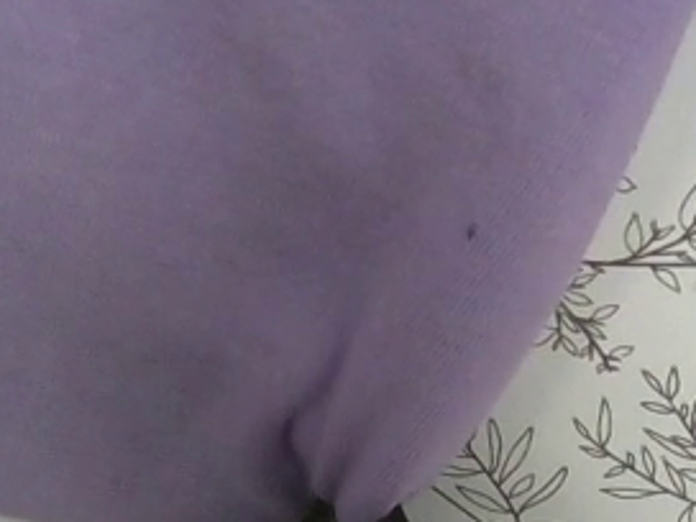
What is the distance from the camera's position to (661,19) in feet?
0.382

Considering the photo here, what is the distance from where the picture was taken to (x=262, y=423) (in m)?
0.139

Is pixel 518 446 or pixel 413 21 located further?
pixel 518 446

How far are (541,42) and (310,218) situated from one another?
3.5cm

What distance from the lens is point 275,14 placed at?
12.0 centimetres

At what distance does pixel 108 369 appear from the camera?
13.8 cm

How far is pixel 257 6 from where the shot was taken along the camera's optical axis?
0.392 ft

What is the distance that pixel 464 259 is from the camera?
0.414ft

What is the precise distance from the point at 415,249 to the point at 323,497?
3.9cm

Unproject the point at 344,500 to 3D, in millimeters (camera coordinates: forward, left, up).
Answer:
(139, 1, -34)

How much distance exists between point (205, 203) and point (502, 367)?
0.044 meters

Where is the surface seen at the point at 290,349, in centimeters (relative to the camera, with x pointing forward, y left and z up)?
(13.5, 0.8, -1.2)

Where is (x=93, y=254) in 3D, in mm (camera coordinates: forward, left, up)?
(131, 33, 1)

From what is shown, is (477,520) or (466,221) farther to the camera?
(477,520)

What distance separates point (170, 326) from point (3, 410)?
0.028 metres

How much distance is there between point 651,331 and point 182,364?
0.063 m

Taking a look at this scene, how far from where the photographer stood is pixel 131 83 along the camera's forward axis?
0.405ft

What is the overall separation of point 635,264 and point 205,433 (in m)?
0.063

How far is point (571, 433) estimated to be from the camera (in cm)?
14.0

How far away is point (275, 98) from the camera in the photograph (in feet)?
0.404
